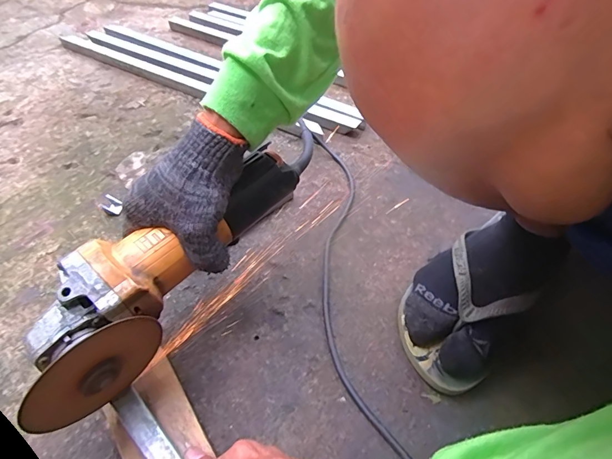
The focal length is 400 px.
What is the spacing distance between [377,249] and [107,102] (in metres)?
0.52

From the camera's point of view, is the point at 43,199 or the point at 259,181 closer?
the point at 259,181

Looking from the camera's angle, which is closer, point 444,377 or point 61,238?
point 444,377

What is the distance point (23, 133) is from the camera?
614 mm

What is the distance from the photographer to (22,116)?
64.8 cm

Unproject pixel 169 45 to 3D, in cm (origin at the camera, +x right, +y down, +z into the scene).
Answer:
(-27.8, -37.5, 81.5)

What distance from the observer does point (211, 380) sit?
0.37 metres

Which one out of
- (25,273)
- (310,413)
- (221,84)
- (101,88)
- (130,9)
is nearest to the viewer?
(221,84)

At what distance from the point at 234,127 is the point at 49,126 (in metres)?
0.47

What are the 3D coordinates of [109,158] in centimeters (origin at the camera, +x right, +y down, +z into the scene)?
(-28.8, -10.4, 58.3)

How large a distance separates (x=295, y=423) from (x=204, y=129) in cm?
25.9

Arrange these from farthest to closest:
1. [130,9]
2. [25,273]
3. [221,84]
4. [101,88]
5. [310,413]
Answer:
1. [130,9]
2. [101,88]
3. [25,273]
4. [310,413]
5. [221,84]

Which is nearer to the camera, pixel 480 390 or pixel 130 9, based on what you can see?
pixel 480 390

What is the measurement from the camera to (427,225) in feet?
1.64

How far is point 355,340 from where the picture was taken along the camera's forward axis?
40.0 cm

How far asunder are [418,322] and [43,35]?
933 mm

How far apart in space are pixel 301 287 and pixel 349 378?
111 millimetres

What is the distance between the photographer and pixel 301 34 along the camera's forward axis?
1.028ft

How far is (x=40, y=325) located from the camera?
0.28 m

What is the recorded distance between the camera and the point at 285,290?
43.9 cm

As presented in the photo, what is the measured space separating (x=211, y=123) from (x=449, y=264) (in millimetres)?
275

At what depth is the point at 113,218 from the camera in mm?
506

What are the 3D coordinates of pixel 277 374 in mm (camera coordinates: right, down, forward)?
(-26, 137, 377)
